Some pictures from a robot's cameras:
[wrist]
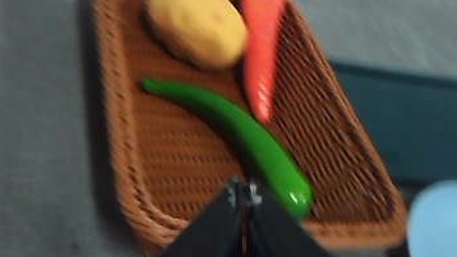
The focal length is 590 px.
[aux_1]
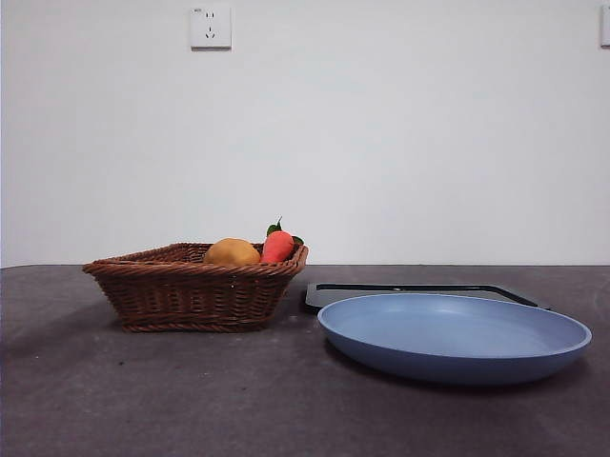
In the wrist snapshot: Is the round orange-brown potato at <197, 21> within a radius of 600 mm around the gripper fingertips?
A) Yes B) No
A
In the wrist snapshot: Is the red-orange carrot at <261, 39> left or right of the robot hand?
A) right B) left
A
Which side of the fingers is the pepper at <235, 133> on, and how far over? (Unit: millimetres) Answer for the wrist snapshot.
8 mm left
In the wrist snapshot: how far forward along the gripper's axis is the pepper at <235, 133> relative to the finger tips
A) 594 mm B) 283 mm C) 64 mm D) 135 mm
B
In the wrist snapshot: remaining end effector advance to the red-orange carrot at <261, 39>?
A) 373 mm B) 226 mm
A
